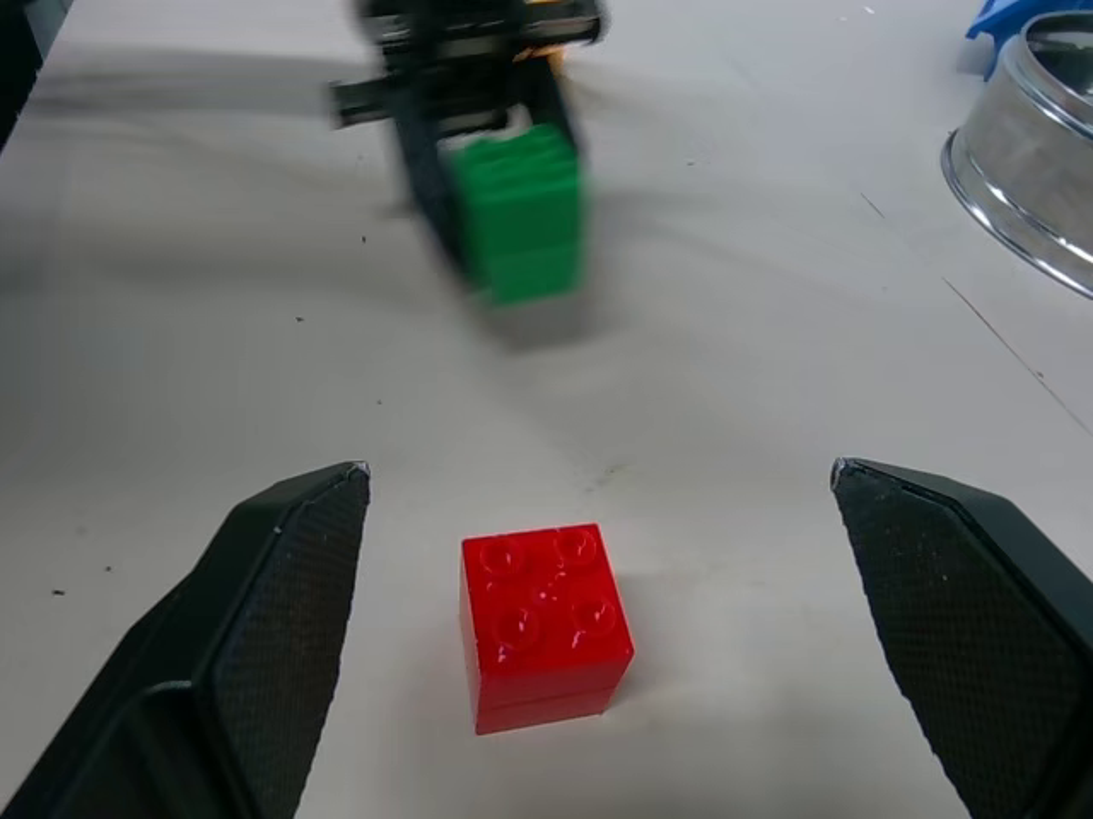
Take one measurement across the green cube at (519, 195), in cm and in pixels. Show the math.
Actual size ≈ 4.7 cm
Endpoints: (511, 138), (534, 297)
Apparent size = √((534 - 511)² + (297 - 138)²) = 161 px
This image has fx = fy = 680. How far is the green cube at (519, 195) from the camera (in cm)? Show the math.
Distance from the camera = focal length × actual size / apparent size = 680 × 4.7 / 161 = 19.9 cm
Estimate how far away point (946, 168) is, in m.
0.391
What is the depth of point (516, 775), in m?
0.148
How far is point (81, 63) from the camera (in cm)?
34.4
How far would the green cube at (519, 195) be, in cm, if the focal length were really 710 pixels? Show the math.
Distance from the camera = focal length × actual size / apparent size = 710 × 4.7 / 161 = 20.7 cm
